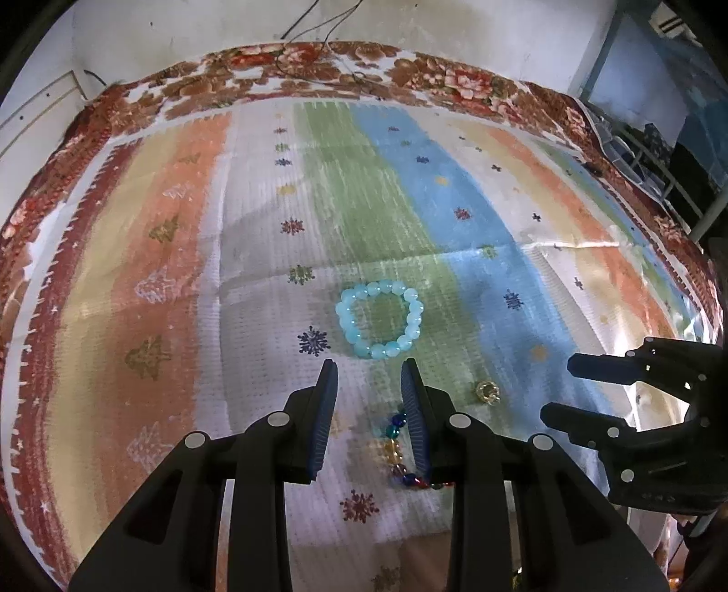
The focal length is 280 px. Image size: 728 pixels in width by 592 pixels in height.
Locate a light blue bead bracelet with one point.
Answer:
(380, 318)

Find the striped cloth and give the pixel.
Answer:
[455, 205]

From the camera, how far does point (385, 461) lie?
158 mm

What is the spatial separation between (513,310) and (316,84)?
0.66m

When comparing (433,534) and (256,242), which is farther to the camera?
(256,242)

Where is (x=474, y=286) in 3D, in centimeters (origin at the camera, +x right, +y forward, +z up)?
(9.9, 24.8, 1.3)

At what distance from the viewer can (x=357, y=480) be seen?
0.15m

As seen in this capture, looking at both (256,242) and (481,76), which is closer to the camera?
(256,242)

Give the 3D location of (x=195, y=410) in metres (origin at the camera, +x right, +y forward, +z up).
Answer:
(-0.116, 0.150, -0.073)

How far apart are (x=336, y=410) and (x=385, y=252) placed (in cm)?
14.5

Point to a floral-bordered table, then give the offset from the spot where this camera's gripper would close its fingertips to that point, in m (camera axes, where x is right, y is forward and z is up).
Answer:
(355, 63), offset (-0.040, 0.467, 0.723)

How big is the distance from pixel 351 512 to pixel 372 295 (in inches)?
6.37

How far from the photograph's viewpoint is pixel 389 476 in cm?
15.3

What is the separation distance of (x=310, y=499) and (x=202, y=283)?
18.2 centimetres

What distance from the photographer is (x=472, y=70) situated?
0.64 metres

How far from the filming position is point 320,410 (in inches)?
3.39

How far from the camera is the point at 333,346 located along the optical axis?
7.74 inches

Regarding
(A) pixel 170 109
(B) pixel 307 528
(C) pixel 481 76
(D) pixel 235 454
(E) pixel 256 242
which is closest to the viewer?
(D) pixel 235 454

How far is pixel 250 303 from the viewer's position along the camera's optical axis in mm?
201

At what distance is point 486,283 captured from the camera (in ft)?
0.83
